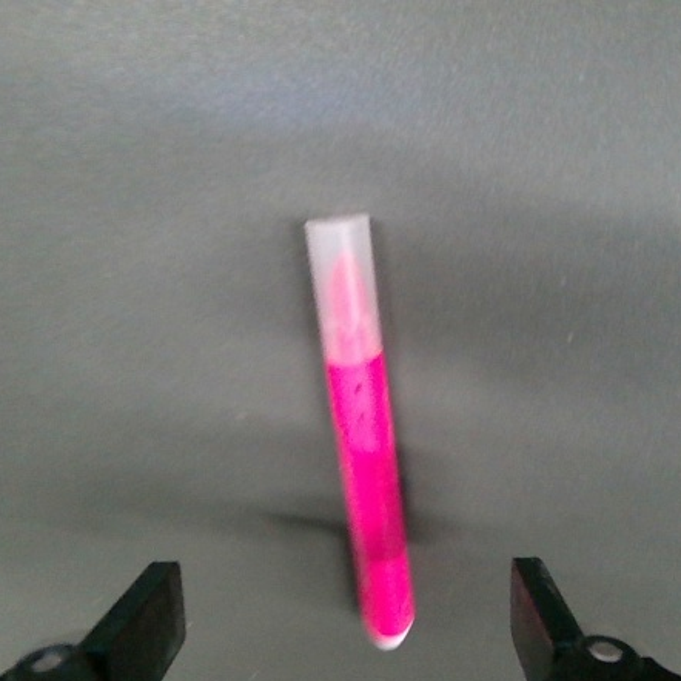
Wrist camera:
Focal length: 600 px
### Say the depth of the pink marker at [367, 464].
around 0.169 m

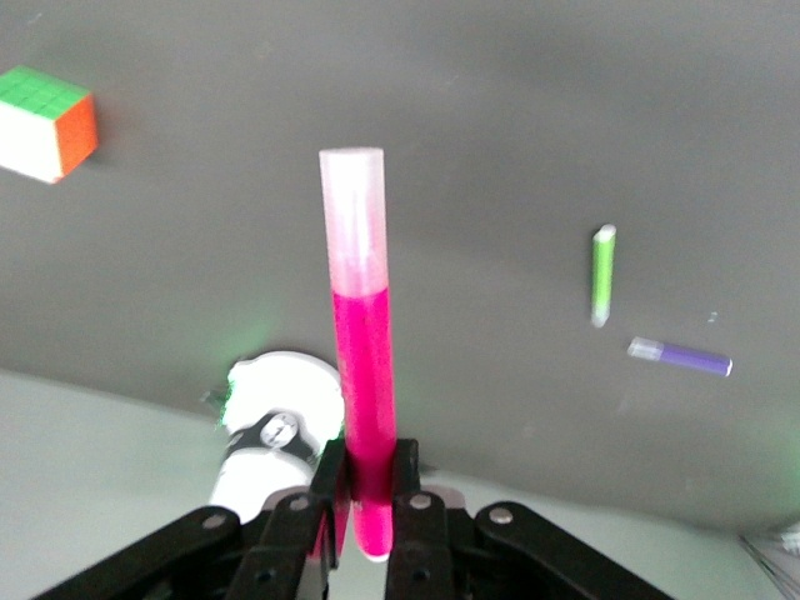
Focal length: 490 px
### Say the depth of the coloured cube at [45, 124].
around 0.401 m

